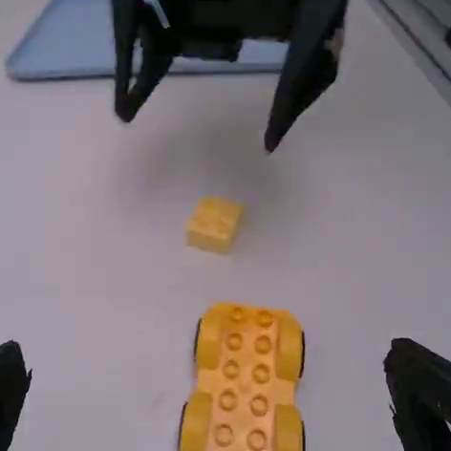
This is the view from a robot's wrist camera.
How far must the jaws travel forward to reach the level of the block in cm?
17.3 centimeters
